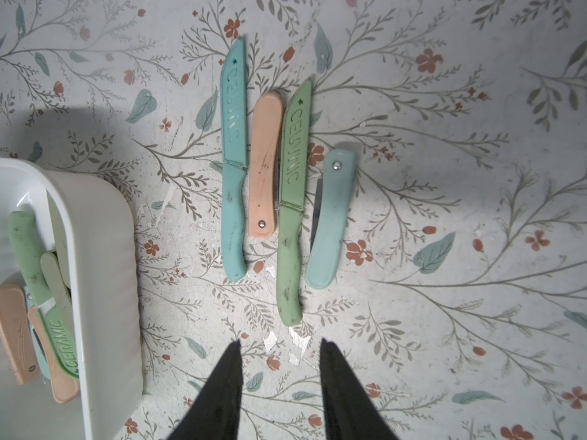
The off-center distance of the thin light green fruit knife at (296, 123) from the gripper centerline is 6 mm right.
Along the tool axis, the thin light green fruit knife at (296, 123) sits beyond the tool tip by 129 mm.
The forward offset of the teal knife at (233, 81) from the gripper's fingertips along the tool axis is 147 mm.
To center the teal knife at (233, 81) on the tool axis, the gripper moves 42 mm left and 89 mm up.
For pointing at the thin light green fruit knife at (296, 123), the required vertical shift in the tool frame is up.
